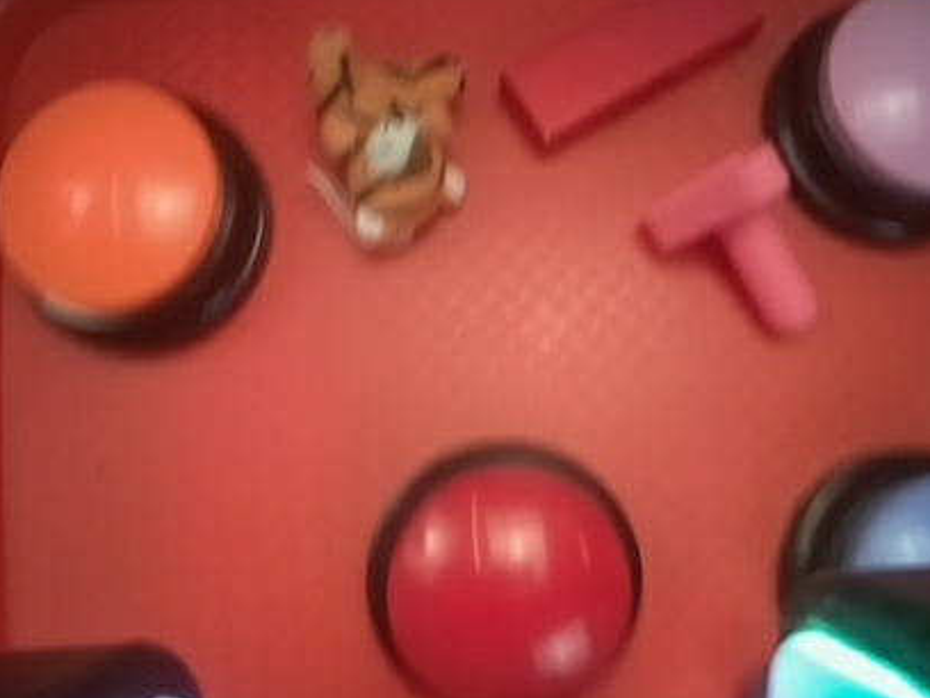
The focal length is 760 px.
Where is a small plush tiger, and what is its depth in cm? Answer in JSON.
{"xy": [388, 112], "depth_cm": 23.1}
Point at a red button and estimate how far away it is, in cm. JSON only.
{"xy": [509, 571], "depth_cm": 21.9}
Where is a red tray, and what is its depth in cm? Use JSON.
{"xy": [190, 500], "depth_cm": 24.7}
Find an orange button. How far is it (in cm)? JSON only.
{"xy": [110, 188], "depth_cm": 22.0}
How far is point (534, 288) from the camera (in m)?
0.26
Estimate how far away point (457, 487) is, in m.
0.23
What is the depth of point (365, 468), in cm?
25.0
